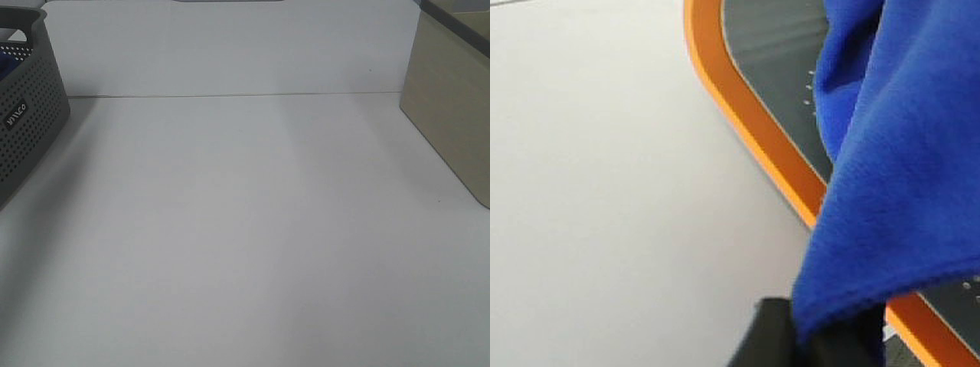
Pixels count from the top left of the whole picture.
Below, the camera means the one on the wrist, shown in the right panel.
camera-to-surface at 677,190 distance ... 0.452 meters
the surface at 644,64 z-depth ... 0.546 meters
more distant of the surface at 648,152 / the surface at 742,125 ... the surface at 648,152
the orange-rimmed grey perforated panel at 771,166 camera distance ... 0.395 meters
the surface at 562,5 vs the surface at 719,239 closest ... the surface at 719,239
